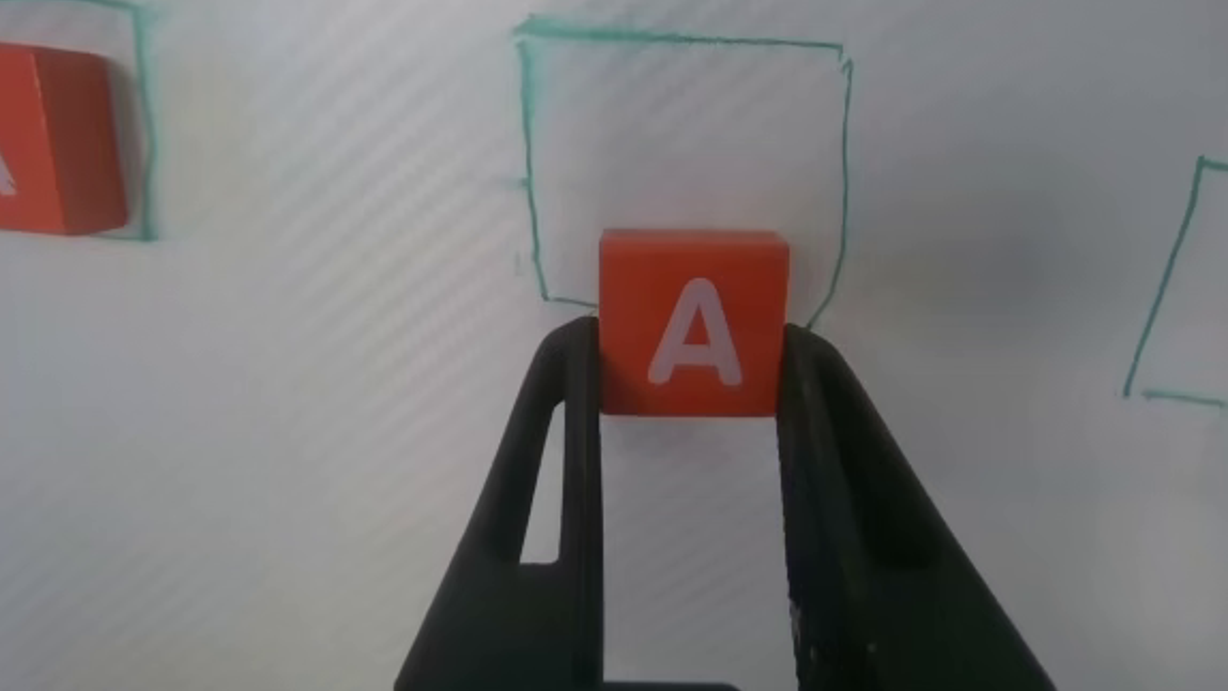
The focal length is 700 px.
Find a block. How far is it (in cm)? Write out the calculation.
Location: (692, 283)
Edges: (600, 324), (784, 324)
Span in pixels = 784 - 600 = 184 px
Real span ~ 3.0 cm
Depth = focal length * real span / span in pixels = 700 * 3.0 / 184 = 11.4 cm
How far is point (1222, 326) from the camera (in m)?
0.134
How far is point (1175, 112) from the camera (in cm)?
12.1
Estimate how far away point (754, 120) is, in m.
0.122
